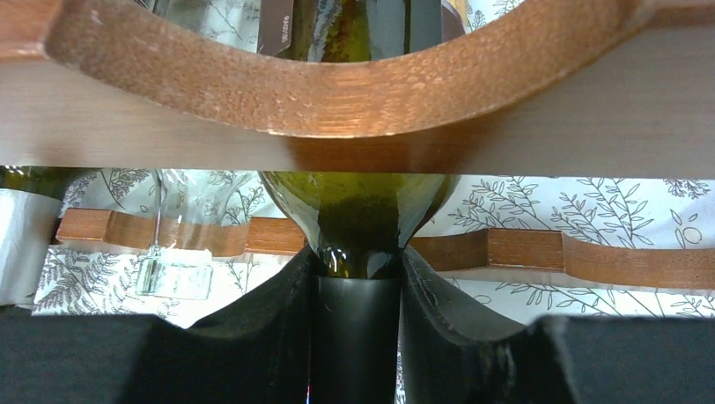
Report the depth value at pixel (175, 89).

0.062 m

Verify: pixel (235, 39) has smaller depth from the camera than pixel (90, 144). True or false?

false

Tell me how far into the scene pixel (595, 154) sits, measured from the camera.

0.061 m

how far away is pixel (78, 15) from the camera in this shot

0.054 m

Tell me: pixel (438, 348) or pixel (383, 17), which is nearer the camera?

pixel (438, 348)

